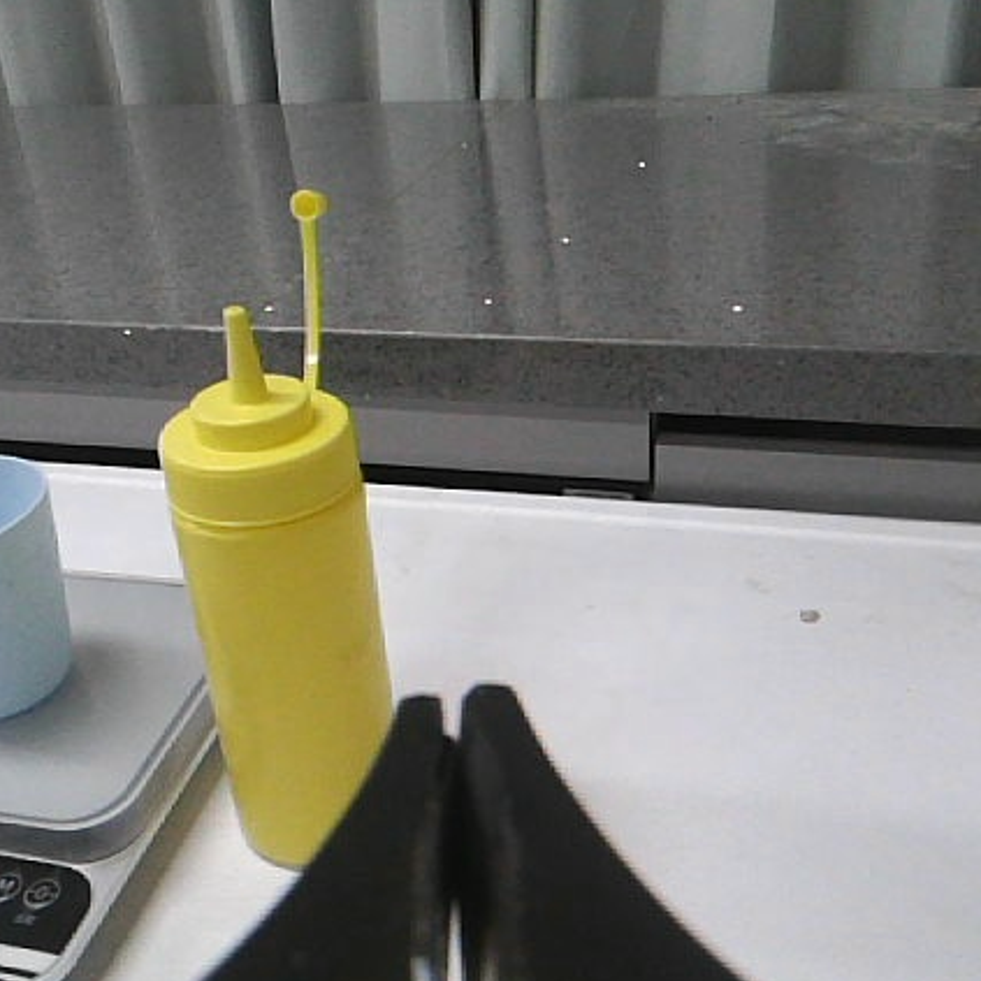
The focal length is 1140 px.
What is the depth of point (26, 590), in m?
0.42
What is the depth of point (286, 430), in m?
0.35
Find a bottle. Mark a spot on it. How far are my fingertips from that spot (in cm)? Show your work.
Where the fingertips would meet: pixel (483, 780), depth ≈ 11.7 cm
Bottle: pixel (263, 481), depth ≈ 34.1 cm
Ahead = object depth − fingertip depth = 34.1 − 11.7 = 22.4 cm
Right of the fingertips ≈ -6.0 cm
Down from the fingertips ≈ -2.8 cm
Straight-line distance = √(ahead² + right² + down²) = √(22.4² + (-6.0)² + (-2.8)²) = 23.4 cm
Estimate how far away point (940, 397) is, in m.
0.54
